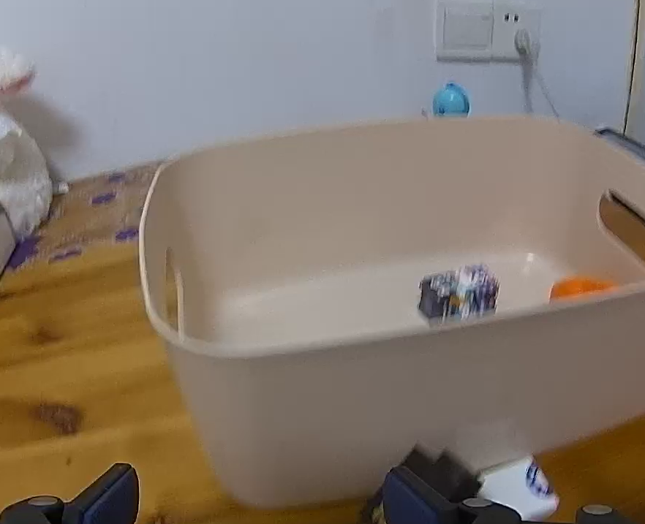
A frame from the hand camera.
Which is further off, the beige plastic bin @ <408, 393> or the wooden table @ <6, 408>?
wooden table
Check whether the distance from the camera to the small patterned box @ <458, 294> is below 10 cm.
no
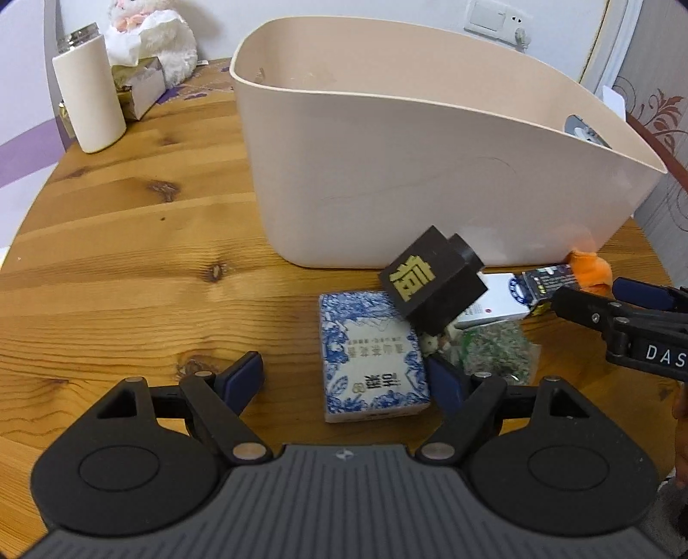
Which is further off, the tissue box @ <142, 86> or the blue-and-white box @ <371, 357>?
tissue box
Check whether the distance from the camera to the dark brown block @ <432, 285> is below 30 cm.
yes
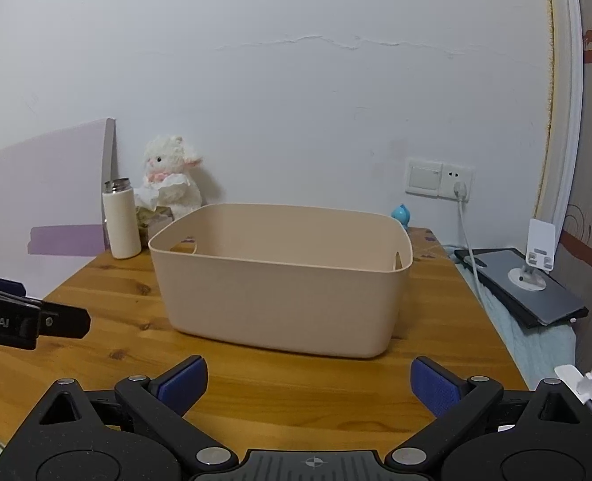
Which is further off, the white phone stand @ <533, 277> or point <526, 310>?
white phone stand @ <533, 277>
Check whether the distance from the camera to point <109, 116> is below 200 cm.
yes
